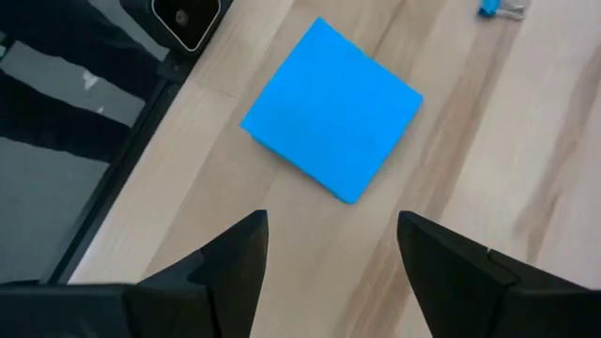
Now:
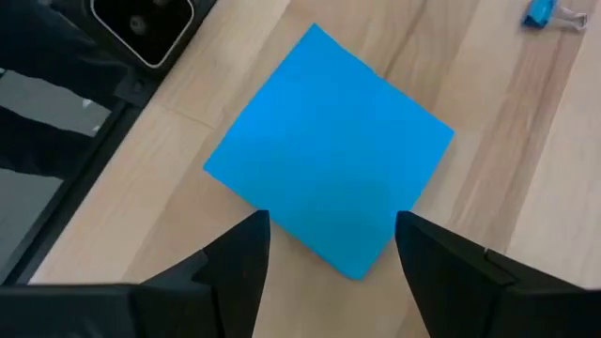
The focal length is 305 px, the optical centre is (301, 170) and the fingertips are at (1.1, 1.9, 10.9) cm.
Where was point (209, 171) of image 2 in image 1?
[246, 128]
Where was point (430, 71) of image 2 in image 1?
[407, 53]
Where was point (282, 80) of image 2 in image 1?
[297, 61]
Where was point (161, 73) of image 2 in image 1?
[195, 56]
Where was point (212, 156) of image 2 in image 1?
[247, 116]
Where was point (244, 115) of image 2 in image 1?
[270, 87]
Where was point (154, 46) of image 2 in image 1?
[191, 34]
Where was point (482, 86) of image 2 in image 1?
[445, 63]
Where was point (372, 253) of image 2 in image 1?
[361, 184]
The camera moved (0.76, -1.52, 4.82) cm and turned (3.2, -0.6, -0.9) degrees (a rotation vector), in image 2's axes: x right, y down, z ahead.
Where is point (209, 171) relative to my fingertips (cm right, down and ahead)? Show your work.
Same point in image 1: (246, 128)
Lens distortion: small
With the camera's turn undone = (246, 128) rotated by (-3.2, 0.6, 0.9) degrees = (250, 144)
Disparity in x = 250 − 209 = 41 px
Pixels from centre = 250 − 301 = -51 px
Depth = (focal length × move right − pixels from centre × move ahead) / disparity = (305 × 0.76 − (-51) × 4.82) / 41 = (231.8 − (-245.82)) / 41 = 477.62 / 41 = 11.6 cm
Right of the camera = (x − centre x) × depth / focal length = (209 − 301) × 11.6 / 305 = -3.5 cm
Down from the camera = (y − centre y) × depth / focal length = (171 − 170) × 11.6 / 305 = 0.0 cm
Offset = (right, down, depth) − fingertips = (-3.5, 0.0, 11.6) − (1.1, 1.9, 10.9) = (-4.6, -1.9, 0.7) cm
If I closed now, would that point be between the fingertips? maybe
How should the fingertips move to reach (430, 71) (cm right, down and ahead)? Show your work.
Same point in image 1: (407, 53)
Lens distortion: small
With the camera's turn undone = (407, 53) rotated by (-3.2, 0.6, 0.9) degrees = (410, 73)
Disparity in x = 410 − 430 = -20 px
Pixels from centre = 410 − 301 = 109 px
Depth = (focal length × move right − pixels from centre × move ahead) / disparity = (305 × 0.76 − 109 × 4.82) / (-20) = (231.8 − 525.38) / (-20) = -293.58 / (-20) = 14.7 cm
Right of the camera = (x − centre x) × depth / focal length = (430 − 301) × 14.7 / 305 = 6.2 cm
Down from the camera = (y − centre y) × depth / focal length = (71 − 170) × 14.7 / 305 = -4.8 cm
Offset = (right, down, depth) − fingertips = (6.2, -4.8, 14.7) − (1.1, 1.9, 10.9) = (5.1, -6.7, 3.8) cm
If I closed now, would that point be between the fingertips? no
